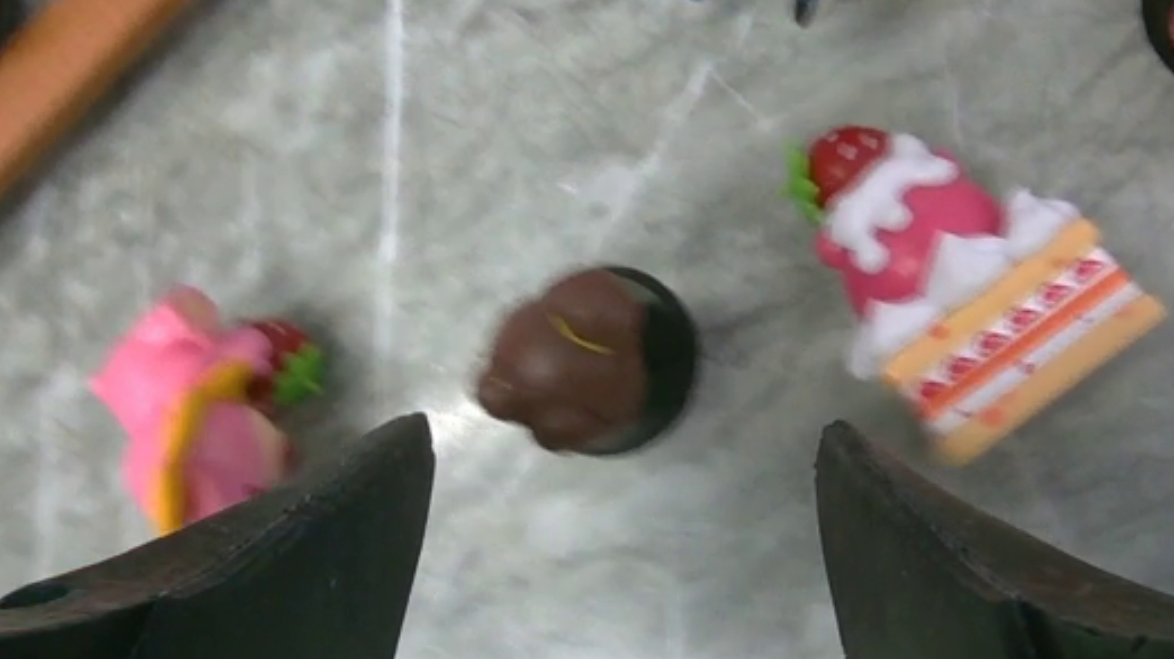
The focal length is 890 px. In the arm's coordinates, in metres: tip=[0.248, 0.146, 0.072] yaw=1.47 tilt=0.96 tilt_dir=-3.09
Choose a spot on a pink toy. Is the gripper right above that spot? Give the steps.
Pink toy: at (185, 374)
Where the gripper would land: (686, 429)
Gap right in the image: about -0.108 m
Gap up in the image: about 0.013 m
Image right, in the arm's axes = (cos(yaw), sin(yaw)) = (cos(1.47), sin(1.47)) = (0.101, 0.995)
Image up, in the arm's axes = (-sin(yaw), cos(yaw)) = (-0.995, 0.101)
Move = gap right * image right + gap up * image up = -0.108 * (0.101, 0.995) + 0.013 * (-0.995, 0.101) = (-0.024, -0.106) m
Goal = tip + move = (0.248, 0.146) + (-0.024, -0.106) = (0.224, 0.040) m
Distance to move = sqrt((-0.024)^2 + (-0.106)^2) = 0.109 m
Lined up (within 0.02 m)? 0.109 >= 0.02, so no
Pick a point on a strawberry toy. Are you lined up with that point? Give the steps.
Strawberry toy: at (844, 149)
Where the gripper would land: (686, 429)
Gap right in the image: about 0.038 m
Gap up in the image: about 0.059 m
Image right, in the arm's axes = (cos(yaw), sin(yaw)) = (cos(1.47), sin(1.47)) = (0.101, 0.995)
Image up, in the arm's axes = (-sin(yaw), cos(yaw)) = (-0.995, 0.101)
Move = gap right * image right + gap up * image up = 0.038 * (0.101, 0.995) + 0.059 * (-0.995, 0.101) = (-0.055, 0.044) m
Goal = tip + move = (0.248, 0.146) + (-0.055, 0.044) = (0.193, 0.190) m
Distance to move = sqrt((-0.055)^2 + 0.044^2) = 0.070 m
Lined up (within 0.02 m)? 0.070 >= 0.02, so no
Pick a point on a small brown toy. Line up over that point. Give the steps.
Small brown toy: at (594, 360)
Where the gripper would land: (686, 429)
Gap right in the image: about -0.009 m
Gap up in the image: about 0.015 m
Image right, in the arm's axes = (cos(yaw), sin(yaw)) = (cos(1.47), sin(1.47)) = (0.101, 0.995)
Image up, in the arm's axes = (-sin(yaw), cos(yaw)) = (-0.995, 0.101)
Move = gap right * image right + gap up * image up = -0.009 * (0.101, 0.995) + 0.015 * (-0.995, 0.101) = (-0.016, -0.007) m
Goal = tip + move = (0.248, 0.146) + (-0.016, -0.007) = (0.232, 0.139) m
Distance to move = sqrt((-0.016)^2 + (-0.007)^2) = 0.017 m
Lined up before moving (within 0.02 m)? 0.017 < 0.02, so yes
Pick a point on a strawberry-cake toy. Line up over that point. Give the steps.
Strawberry-cake toy: at (988, 300)
Where the gripper would land: (686, 429)
Gap right in the image: about 0.064 m
Gap up in the image: about 0.026 m
Image right, in the arm's axes = (cos(yaw), sin(yaw)) = (cos(1.47), sin(1.47)) = (0.101, 0.995)
Image up, in the arm's axes = (-sin(yaw), cos(yaw)) = (-0.995, 0.101)
Move = gap right * image right + gap up * image up = 0.064 * (0.101, 0.995) + 0.026 * (-0.995, 0.101) = (-0.019, 0.066) m
Goal = tip + move = (0.248, 0.146) + (-0.019, 0.066) = (0.229, 0.212) m
Distance to move = sqrt((-0.019)^2 + 0.066^2) = 0.069 m
Lined up before moving (within 0.02 m)? 0.069 >= 0.02, so no
